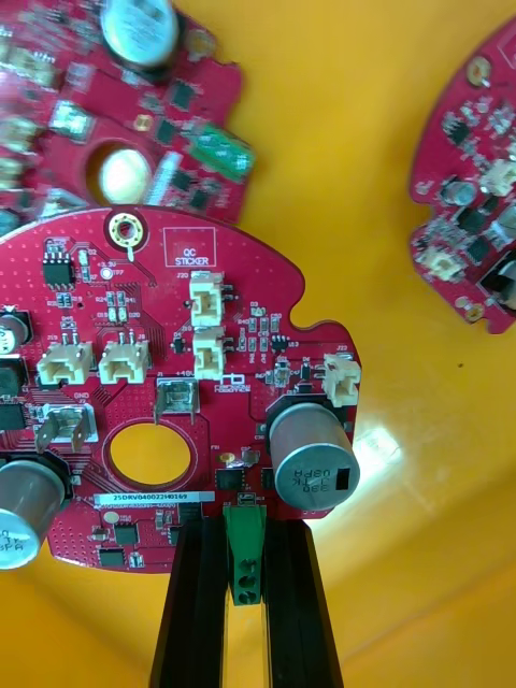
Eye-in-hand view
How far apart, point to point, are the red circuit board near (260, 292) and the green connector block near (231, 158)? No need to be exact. about 2 inches
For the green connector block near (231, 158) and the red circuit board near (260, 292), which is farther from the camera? the green connector block
